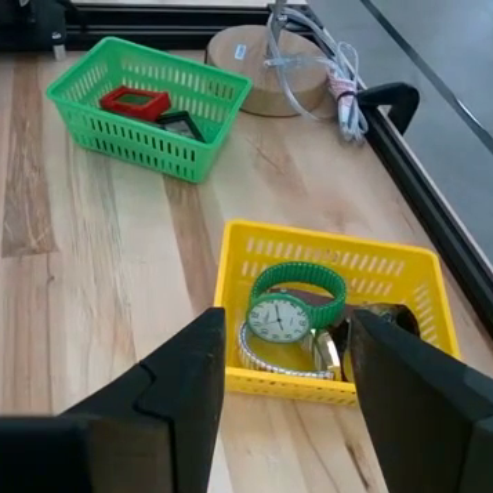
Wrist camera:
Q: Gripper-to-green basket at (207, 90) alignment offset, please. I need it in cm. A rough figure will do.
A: Left by 5 centimeters and up by 5 centimeters.
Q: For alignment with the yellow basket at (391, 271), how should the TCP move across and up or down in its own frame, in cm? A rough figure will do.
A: Right by 10 centimeters and down by 8 centimeters.
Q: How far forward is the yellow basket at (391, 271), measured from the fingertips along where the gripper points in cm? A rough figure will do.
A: About 21 centimeters.
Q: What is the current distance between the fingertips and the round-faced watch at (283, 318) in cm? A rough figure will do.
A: About 18 centimeters.
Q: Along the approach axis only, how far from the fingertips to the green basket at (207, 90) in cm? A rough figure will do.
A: About 37 centimeters.
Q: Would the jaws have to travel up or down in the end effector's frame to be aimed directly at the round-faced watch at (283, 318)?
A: Down.
